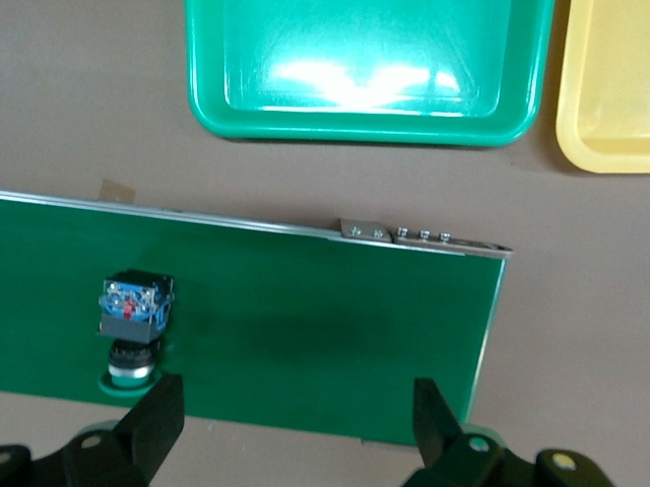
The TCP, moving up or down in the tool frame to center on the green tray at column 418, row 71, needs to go 17.5 cm up.
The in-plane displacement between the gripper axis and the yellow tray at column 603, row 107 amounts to 22.2 cm to the right and 14.8 cm up.
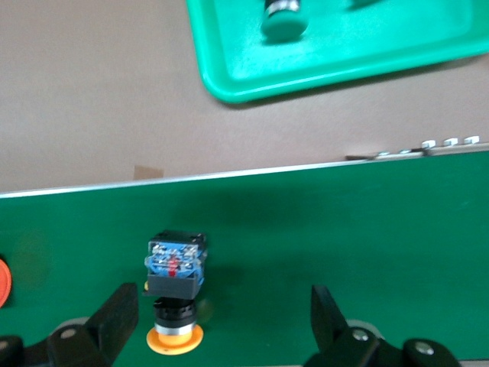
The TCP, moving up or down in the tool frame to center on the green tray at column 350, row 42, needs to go 17.2 cm up.
